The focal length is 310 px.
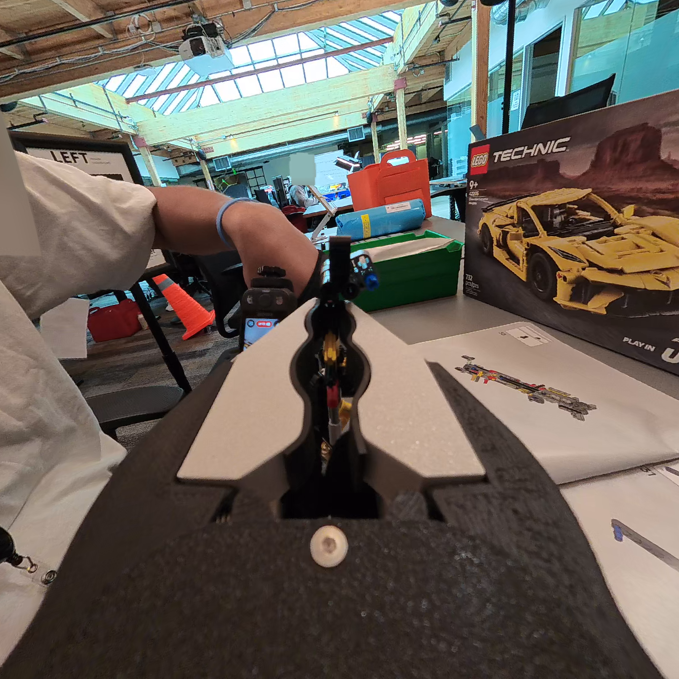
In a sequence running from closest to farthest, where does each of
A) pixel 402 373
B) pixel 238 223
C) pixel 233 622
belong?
pixel 233 622 < pixel 402 373 < pixel 238 223

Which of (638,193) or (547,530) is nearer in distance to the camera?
(547,530)

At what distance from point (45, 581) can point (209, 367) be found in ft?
6.20

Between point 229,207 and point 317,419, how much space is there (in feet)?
0.89

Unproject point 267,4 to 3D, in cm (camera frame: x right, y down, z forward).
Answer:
(-92.5, -432.4, 386.3)

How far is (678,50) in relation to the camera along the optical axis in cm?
323.6

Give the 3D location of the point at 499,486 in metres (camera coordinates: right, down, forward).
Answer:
(0.032, 0.029, 0.063)

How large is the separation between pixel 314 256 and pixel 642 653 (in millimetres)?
308

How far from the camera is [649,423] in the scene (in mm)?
268

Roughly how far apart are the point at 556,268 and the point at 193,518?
0.49 metres

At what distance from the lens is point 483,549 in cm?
5.0

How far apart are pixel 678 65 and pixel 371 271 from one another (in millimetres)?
5562

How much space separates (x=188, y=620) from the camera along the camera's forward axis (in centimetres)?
4.3

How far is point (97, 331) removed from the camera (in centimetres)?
291.6

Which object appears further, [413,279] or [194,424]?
[413,279]

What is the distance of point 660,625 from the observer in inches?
6.66

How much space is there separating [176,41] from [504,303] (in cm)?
563.6

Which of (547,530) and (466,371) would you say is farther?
(466,371)

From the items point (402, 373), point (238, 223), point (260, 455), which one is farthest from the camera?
point (238, 223)

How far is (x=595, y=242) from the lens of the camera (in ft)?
1.19

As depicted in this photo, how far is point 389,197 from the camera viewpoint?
1.40m

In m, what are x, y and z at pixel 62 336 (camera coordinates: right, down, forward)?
(-1.961, -0.030, 2.145)

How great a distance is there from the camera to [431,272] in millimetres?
589
